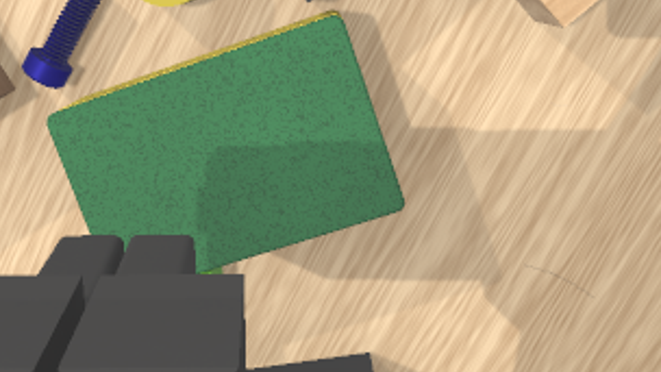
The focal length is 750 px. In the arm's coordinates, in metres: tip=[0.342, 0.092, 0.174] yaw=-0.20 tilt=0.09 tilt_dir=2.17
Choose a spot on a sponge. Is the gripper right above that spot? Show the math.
Sponge: at (233, 146)
Going straight down, the gripper lands at: (208, 151)
Gap right in the image: about 0.010 m
Gap up in the image: about 0.002 m
Image right, in the arm's axes = (cos(yaw), sin(yaw)) = (cos(-0.20), sin(-0.20)) = (0.980, -0.199)
Image up, in the arm's axes = (-sin(yaw), cos(yaw)) = (0.199, 0.980)
Move = gap right * image right + gap up * image up = 0.010 * (0.980, -0.199) + 0.002 * (0.199, 0.980) = (0.010, 0.000) m
Goal = tip + move = (0.342, 0.092) + (0.010, 0.000) = (0.352, 0.092) m
Length of the move = sqrt(0.010^2 + 0.000^2) = 0.010 m
Lined up (within 0.02 m)? 0.010 < 0.02, so yes
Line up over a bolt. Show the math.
Bolt: at (64, 38)
Going straight down, the gripper lands at: (208, 151)
Gap right in the image: about -0.059 m
Gap up in the image: about 0.039 m
Image right, in the arm's axes = (cos(yaw), sin(yaw)) = (cos(-0.20), sin(-0.20)) = (0.980, -0.199)
Image up, in the arm's axes = (-sin(yaw), cos(yaw)) = (0.199, 0.980)
Move = gap right * image right + gap up * image up = -0.059 * (0.980, -0.199) + 0.039 * (0.199, 0.980) = (-0.050, 0.050) m
Goal = tip + move = (0.342, 0.092) + (-0.050, 0.050) = (0.292, 0.142) m
Length of the move = sqrt((-0.050)^2 + 0.050^2) = 0.071 m
Lined up before moving (within 0.02 m)? 0.071 >= 0.02, so no
